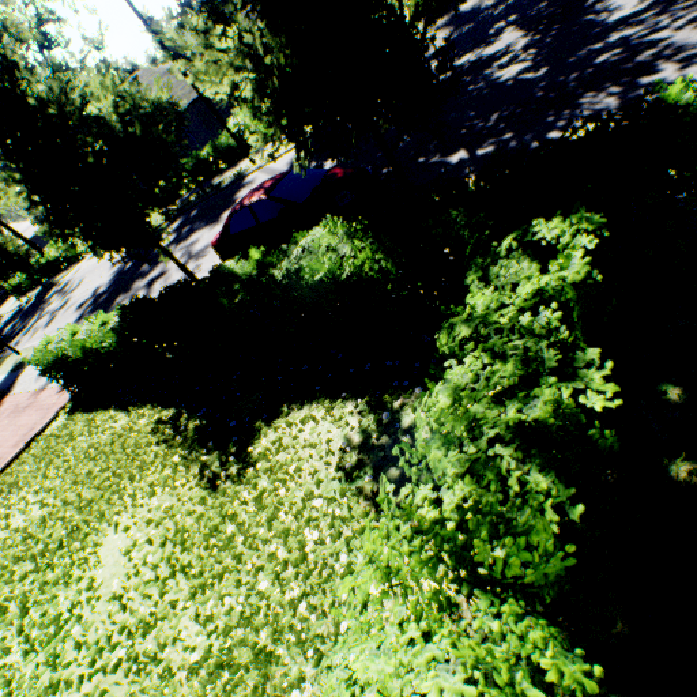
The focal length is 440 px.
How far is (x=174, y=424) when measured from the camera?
8519 mm

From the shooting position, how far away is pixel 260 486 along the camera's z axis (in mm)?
5610

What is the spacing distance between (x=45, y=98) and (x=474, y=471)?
12.2 metres

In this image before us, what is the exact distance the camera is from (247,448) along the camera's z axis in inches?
257

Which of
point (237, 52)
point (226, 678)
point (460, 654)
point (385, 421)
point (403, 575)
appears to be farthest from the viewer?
point (237, 52)

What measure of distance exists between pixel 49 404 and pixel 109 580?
37.7 feet

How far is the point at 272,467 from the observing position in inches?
228

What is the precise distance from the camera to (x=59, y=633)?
562 centimetres

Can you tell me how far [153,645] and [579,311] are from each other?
211 inches

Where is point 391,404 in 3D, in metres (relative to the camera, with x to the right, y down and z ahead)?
(0.54, 0.71, 5.43)

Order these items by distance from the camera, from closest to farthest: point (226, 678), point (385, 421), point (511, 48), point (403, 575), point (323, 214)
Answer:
point (403, 575), point (226, 678), point (385, 421), point (323, 214), point (511, 48)

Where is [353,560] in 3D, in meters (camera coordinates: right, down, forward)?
(0.05, 1.99, 4.08)

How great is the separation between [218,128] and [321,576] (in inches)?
1717

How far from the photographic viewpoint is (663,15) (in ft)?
27.8

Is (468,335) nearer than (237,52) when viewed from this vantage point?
Yes

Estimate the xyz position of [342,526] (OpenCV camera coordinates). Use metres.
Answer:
(-0.06, 1.85, 4.52)

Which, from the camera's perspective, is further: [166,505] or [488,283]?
[166,505]

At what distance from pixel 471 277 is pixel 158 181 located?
938 cm

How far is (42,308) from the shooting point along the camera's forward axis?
33.2 metres

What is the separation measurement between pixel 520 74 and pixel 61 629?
13.9 meters

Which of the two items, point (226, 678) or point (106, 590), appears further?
point (106, 590)

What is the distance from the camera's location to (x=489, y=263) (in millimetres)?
4062

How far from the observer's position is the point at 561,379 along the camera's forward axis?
266 centimetres
